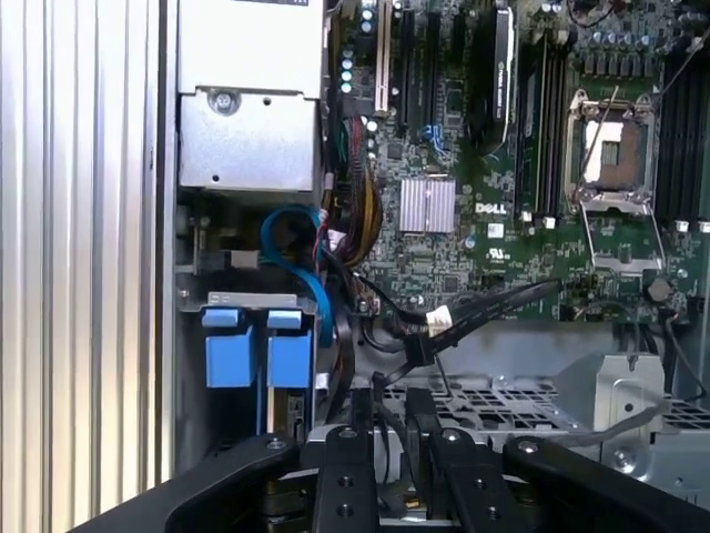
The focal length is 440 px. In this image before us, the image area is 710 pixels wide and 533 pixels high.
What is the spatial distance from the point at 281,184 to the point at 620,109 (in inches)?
12.22

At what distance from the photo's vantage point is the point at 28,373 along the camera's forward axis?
0.36 meters

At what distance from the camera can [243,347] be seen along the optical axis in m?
0.22

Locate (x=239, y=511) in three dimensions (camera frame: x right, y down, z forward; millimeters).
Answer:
(-26, 54, 98)

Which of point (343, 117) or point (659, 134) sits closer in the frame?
point (343, 117)

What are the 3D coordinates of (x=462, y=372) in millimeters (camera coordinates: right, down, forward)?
(93, 88, 381)

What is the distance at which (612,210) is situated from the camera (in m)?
0.36

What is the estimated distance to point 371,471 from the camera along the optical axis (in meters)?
0.10

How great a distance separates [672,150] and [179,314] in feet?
1.31

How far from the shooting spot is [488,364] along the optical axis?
38.2 centimetres

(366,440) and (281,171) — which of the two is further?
(281,171)

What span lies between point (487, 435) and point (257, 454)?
225 millimetres

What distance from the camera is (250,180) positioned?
0.20 metres

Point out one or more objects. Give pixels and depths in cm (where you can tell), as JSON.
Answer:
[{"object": "loose black wires", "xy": [466, 315]}, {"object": "blue-framed silver-grey hard drive", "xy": [253, 356], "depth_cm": 22.7}]

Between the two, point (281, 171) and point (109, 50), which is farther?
point (109, 50)

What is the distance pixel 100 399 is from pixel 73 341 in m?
0.05

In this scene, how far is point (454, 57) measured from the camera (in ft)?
1.14

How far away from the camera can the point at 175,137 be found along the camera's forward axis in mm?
200
